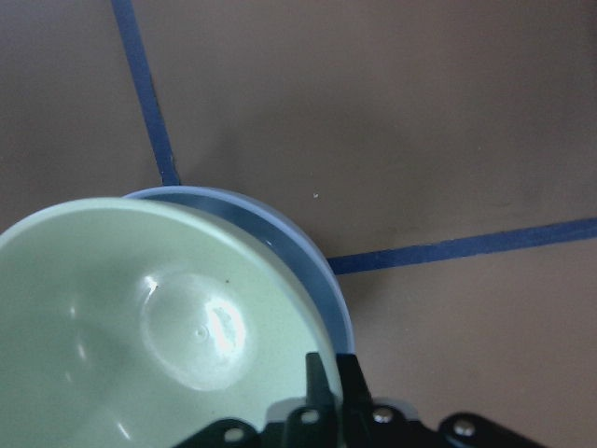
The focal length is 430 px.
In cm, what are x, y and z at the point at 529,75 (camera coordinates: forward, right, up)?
(18.8, 9.9, 6.4)

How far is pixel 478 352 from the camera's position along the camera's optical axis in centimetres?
22.7

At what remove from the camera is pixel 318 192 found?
217 millimetres

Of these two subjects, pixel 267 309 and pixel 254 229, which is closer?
pixel 267 309

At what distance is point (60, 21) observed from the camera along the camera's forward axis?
0.699 feet

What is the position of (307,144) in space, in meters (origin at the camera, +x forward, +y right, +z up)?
(0.211, 0.002, 0.038)

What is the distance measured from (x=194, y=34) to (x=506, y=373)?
0.234m

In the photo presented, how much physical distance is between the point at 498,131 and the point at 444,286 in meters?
0.080

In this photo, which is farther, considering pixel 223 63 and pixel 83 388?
pixel 223 63

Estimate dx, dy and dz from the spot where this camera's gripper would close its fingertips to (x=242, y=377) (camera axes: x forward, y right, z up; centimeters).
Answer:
(3.5, -3.8, -1.1)

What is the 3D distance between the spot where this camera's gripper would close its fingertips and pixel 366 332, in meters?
0.077

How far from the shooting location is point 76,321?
17.8cm

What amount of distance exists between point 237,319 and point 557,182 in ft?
0.522

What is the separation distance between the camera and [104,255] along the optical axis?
0.171 meters

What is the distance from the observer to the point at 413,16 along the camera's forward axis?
0.189 metres

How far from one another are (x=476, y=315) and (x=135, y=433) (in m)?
0.171

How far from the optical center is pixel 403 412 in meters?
0.116

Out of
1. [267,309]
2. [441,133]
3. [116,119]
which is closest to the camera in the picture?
[267,309]

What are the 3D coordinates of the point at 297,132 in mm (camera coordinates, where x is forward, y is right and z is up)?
(210, -3, 43)

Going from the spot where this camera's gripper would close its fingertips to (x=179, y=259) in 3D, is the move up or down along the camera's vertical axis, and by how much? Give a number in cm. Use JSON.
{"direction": "up", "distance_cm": 4.4}

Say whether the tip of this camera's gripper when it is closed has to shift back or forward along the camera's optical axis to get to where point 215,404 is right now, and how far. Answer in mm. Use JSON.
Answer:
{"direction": "forward", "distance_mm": 37}

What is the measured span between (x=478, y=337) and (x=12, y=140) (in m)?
0.271

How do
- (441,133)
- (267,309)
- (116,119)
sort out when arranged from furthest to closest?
(116,119)
(441,133)
(267,309)

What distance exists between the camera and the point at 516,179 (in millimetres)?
201

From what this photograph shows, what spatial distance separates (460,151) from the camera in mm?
201

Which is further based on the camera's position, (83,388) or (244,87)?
(244,87)

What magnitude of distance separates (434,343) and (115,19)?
0.230 meters
